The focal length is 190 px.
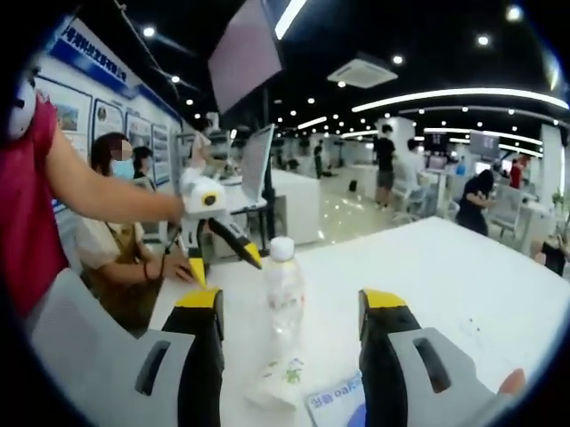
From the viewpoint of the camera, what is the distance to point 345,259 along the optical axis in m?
0.515

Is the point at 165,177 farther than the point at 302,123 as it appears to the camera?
No

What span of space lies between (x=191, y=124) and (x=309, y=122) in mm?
3243

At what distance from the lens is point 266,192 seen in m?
0.766

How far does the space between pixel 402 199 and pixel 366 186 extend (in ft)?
5.657

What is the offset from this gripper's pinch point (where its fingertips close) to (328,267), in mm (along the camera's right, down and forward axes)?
(93, 98, 355)

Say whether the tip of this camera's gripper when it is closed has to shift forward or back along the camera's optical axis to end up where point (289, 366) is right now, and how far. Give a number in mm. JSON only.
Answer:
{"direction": "forward", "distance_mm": 42}

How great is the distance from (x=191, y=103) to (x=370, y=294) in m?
5.150

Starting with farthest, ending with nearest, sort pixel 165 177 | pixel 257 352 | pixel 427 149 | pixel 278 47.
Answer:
pixel 165 177 > pixel 427 149 > pixel 278 47 > pixel 257 352

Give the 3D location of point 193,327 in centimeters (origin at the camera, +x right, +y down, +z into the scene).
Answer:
(-4.2, 5.2, 6.4)

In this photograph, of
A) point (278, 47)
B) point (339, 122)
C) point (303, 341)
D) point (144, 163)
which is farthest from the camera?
point (339, 122)

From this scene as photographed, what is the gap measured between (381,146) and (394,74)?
1.370 metres

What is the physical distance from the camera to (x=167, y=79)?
7.753ft

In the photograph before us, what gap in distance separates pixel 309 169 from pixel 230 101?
14.515ft

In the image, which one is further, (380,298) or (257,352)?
(257,352)

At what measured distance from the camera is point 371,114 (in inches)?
171.76

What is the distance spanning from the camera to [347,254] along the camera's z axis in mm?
538

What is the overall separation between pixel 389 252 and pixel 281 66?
2.009 ft

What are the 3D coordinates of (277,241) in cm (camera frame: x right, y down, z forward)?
(-1.5, 4.2, 25.0)

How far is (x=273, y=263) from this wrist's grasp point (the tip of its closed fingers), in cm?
12.9

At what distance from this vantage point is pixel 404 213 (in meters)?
2.765

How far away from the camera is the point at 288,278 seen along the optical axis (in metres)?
0.248

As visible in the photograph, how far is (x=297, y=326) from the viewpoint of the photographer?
11.52 inches

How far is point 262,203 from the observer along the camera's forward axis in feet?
1.942

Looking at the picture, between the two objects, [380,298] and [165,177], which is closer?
[380,298]

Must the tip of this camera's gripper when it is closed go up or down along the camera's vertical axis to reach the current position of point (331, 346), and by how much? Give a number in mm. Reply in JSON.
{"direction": "down", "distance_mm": 169}

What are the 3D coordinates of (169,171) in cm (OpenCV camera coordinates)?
(-262.7, -85.1, 351.2)
